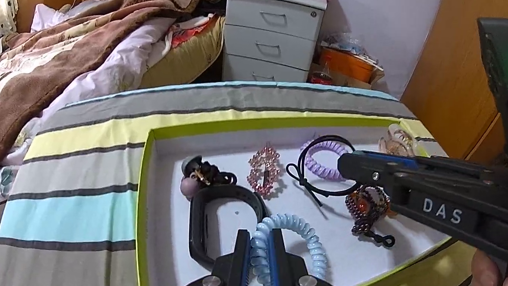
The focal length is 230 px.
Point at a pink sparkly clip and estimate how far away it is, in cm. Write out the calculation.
Position in the image: (264, 162)
Endpoints: (248, 162), (278, 176)
Size in the image = sqrt((278 - 248)^2 + (176 - 162)^2) = 33 px
True size: about 2.8 cm
Depth = focal length * true size / size in the image = 230 * 2.8 / 33 = 19.5 cm
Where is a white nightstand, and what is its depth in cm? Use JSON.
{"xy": [271, 32], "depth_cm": 80.8}
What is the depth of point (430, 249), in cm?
13.7
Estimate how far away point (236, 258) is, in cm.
9.5
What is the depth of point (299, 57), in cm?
86.4
